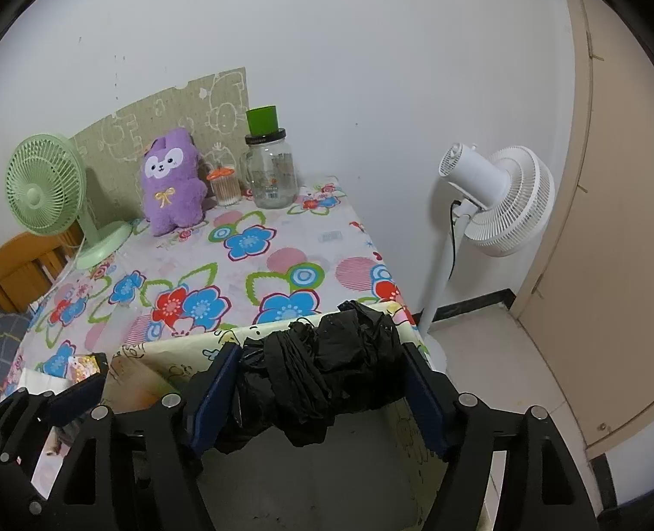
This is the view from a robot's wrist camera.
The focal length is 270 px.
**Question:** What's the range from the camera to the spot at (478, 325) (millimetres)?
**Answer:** 1091mm

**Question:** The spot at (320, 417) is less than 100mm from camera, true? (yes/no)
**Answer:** yes

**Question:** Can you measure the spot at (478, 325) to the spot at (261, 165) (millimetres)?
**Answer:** 1156mm

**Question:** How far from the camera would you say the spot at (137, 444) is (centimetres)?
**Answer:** 5cm

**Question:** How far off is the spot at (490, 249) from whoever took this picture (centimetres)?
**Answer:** 52cm

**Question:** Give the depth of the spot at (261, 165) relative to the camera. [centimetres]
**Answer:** 43cm

